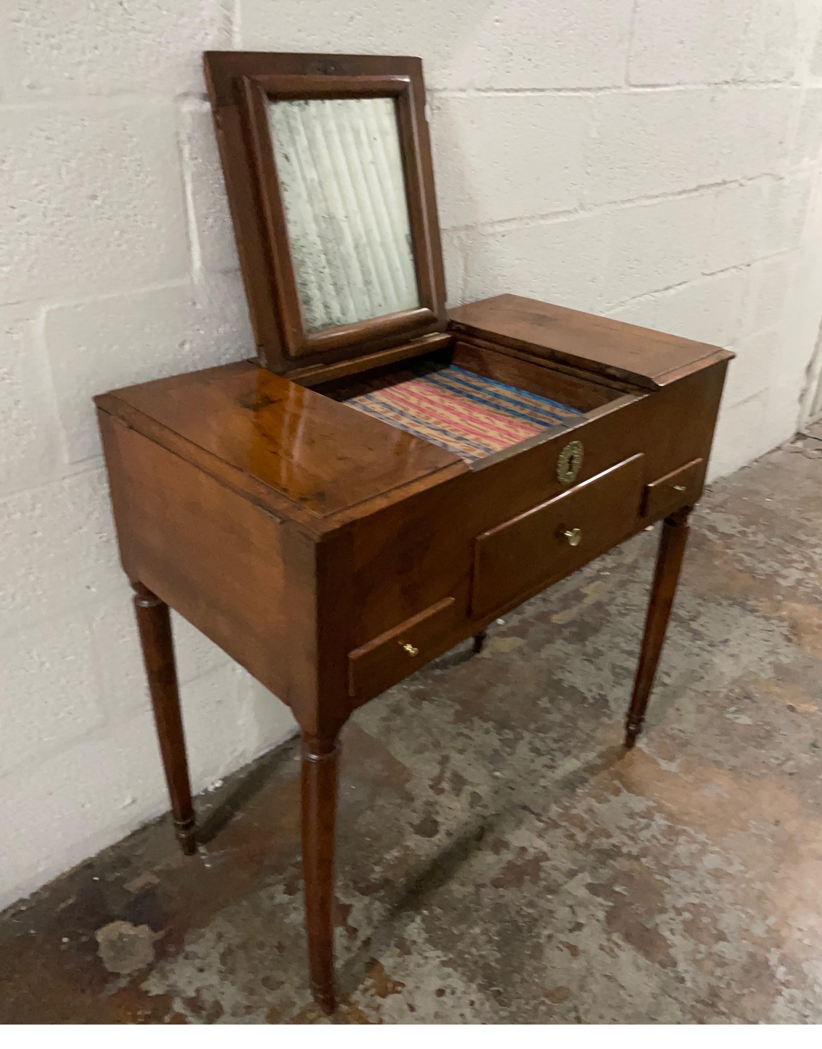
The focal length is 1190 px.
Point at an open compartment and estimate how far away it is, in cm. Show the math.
Position in the image: (476, 397)
Edge pixels: (312, 387), (633, 397)
Size in the image = √((633 − 312)² + (397 − 387)²) = 321 px
True size ≈ 38.3 cm
Depth = focal length × true size ÷ size in the image = 1190 × 38.3 ÷ 321 = 142.0 cm
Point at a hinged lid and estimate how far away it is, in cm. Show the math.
Position in the image: (331, 203)
Edge pixels: (299, 55), (359, 354)
Size in the image = √((359 − 299)² + (354 − 55)²) = 305 px
True size ≈ 34.9 cm
Depth = focal length × true size ÷ size in the image = 1190 × 34.9 ÷ 305 = 136.2 cm
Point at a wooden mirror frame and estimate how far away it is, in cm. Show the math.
Position in the image: (268, 209)
Edge pixels: (290, 55), (346, 357)
Size in the image = √((346 − 290)² + (357 − 55)²) = 307 px
True size ≈ 34.3 cm
Depth = focal length × true size ÷ size in the image = 1190 × 34.3 ÷ 307 = 133.0 cm
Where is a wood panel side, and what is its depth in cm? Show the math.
Position in the image: (209, 557)
Edge pixels: (100, 412), (310, 698)
Size in the image = √((310 − 100)² + (698 − 412)²) = 355 px
True size ≈ 35.9 cm
Depth = focal length × true size ÷ size in the image = 1190 × 35.9 ÷ 355 = 120.3 cm
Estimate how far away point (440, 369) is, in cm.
152.9
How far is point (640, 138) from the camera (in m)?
1.904
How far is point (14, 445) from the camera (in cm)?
129.9
